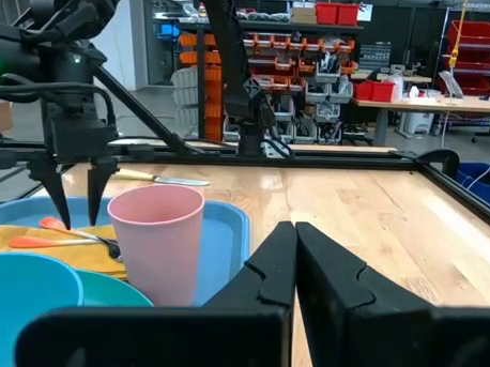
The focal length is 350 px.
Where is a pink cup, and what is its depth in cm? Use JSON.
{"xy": [155, 212], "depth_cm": 31.3}
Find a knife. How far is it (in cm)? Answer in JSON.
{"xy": [129, 173], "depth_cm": 61.8}
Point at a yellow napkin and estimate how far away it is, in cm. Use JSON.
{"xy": [87, 256], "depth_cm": 37.2}
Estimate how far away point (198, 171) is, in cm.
65.6
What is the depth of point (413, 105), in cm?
204.0
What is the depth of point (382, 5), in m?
3.409
